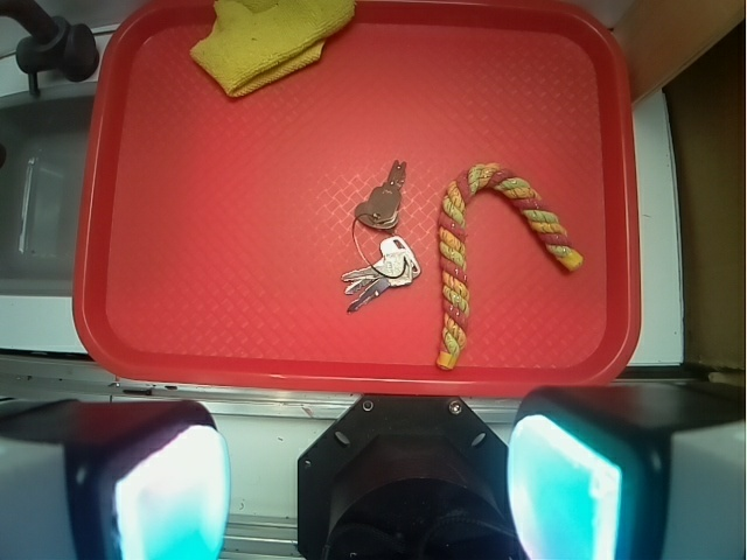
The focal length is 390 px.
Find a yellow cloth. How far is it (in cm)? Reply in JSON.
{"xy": [270, 40], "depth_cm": 28.2}
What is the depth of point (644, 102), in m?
0.29
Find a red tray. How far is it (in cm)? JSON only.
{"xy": [235, 233], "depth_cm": 29.3}
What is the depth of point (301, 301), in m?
0.29
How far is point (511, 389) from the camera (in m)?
0.27
